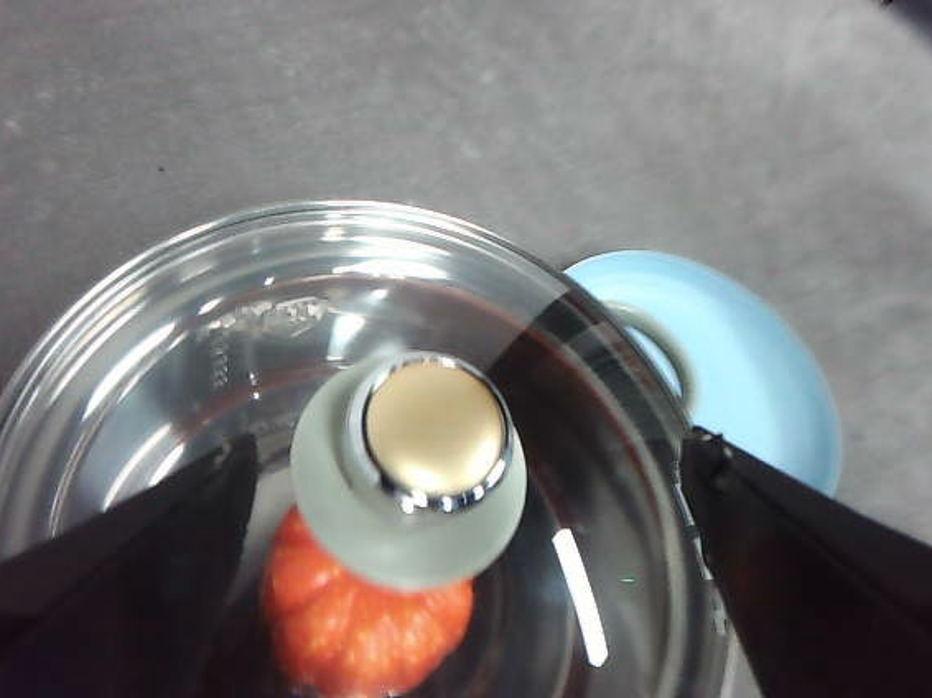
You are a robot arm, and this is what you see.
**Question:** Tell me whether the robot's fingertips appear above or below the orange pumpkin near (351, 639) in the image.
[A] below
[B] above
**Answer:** B

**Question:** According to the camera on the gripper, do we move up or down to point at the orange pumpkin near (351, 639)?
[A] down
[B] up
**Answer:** A

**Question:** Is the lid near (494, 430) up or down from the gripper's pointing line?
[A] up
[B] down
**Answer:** B

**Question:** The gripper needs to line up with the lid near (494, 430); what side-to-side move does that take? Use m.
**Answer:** right: 0.006 metres

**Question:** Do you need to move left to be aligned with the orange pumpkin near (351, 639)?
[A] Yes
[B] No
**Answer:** A

